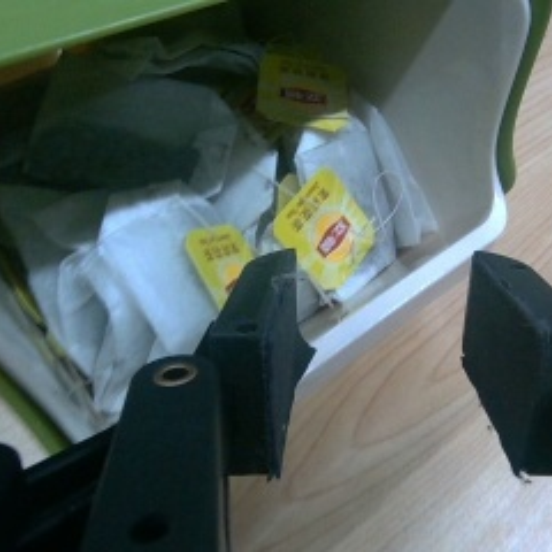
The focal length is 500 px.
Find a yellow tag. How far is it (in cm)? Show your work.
Location: (323, 226)
Opposite edges: (295, 197), (360, 262)
Apparent size = sqrt((360 - 295)^2 + (262 - 197)^2) = 92 px
Physical size: about 3.0 cm
Depth = focal length * physical size / apparent size = 500 * 3.0 / 92 = 16.3 cm
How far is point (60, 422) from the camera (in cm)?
9.5
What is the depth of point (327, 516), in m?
0.16
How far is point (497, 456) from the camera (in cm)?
17.2
